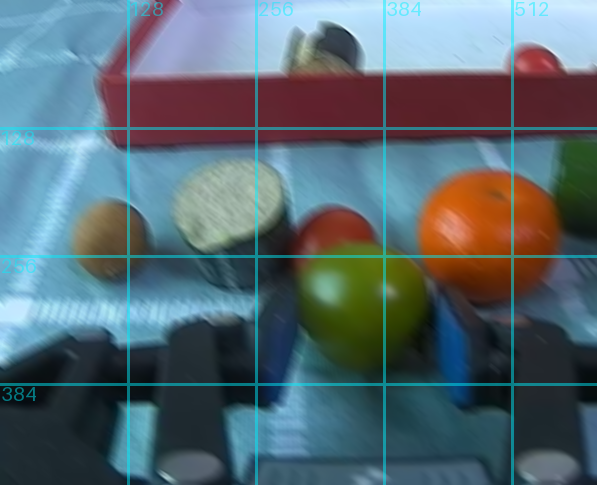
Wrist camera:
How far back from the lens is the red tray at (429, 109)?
24.1 cm.
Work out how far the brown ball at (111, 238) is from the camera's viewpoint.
18.8 cm.
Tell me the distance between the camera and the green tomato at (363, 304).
14.2 cm.
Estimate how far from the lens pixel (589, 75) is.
22.5 cm.
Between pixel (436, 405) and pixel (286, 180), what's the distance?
11.7 cm.
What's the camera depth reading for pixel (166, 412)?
7.8 cm.
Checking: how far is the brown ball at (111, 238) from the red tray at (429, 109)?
13.6 cm.
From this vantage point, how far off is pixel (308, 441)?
14.4 cm.
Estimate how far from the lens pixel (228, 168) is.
19.1 cm.
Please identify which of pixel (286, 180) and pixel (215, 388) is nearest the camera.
Pixel (215, 388).
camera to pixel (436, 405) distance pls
15.0 cm.
